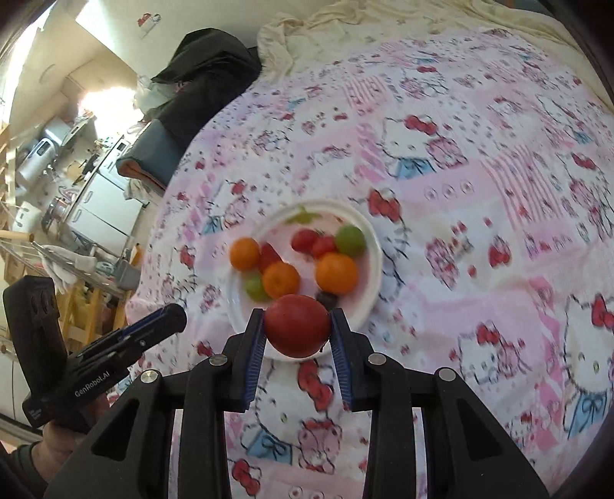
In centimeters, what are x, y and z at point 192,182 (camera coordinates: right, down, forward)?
(-23.5, -16.2, 47.5)

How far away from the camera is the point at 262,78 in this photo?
0.755 meters

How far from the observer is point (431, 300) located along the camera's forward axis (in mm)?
193

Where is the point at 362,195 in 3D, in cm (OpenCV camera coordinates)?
(7.9, -7.3, 27.3)

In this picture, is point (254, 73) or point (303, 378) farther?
point (254, 73)

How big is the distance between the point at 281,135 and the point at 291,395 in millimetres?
452

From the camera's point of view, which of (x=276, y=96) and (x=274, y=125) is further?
(x=276, y=96)

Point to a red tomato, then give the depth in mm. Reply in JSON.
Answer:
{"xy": [297, 324], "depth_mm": 104}

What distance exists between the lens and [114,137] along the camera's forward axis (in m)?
2.024

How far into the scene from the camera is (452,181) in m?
0.217

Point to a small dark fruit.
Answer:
(326, 298)

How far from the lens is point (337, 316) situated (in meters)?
0.105

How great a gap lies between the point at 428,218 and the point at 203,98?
915 millimetres

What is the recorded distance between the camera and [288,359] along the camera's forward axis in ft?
0.730

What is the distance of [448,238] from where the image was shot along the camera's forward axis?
0.663ft

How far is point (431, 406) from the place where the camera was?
0.173ft

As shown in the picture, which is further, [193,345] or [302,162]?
[302,162]

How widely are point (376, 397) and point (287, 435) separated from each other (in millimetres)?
193

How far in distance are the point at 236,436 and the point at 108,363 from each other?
16.8 cm
